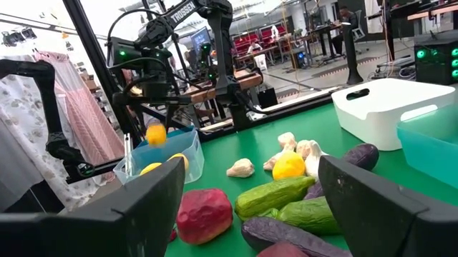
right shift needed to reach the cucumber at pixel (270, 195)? yes
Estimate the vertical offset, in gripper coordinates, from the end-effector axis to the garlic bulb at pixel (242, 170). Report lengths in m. down 0.203
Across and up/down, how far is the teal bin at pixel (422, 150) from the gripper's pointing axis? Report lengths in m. right 0.254, down 0.088
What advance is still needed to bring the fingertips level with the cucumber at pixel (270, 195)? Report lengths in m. 0.189
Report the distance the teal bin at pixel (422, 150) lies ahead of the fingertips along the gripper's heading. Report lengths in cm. 19.8
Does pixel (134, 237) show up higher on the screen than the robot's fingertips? no
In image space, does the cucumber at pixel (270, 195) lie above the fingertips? no
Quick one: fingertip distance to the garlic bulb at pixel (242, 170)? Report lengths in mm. 396
